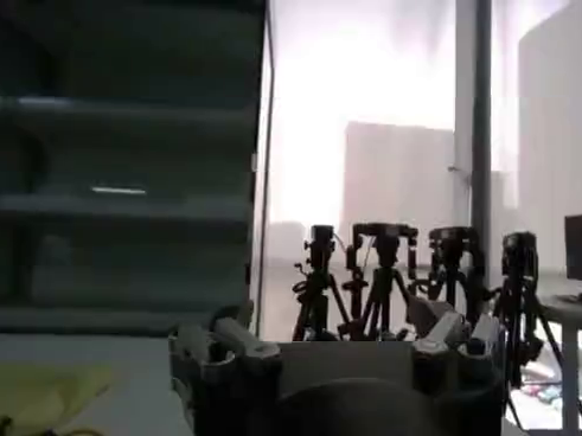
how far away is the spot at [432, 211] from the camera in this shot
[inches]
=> About 75.9 inches.
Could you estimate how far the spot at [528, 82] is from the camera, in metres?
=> About 1.975 metres.
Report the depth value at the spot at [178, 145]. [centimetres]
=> About 171.9 centimetres.
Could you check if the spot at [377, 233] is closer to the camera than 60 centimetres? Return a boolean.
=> False
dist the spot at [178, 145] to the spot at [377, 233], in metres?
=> About 0.917 metres.
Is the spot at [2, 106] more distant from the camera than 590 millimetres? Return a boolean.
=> True
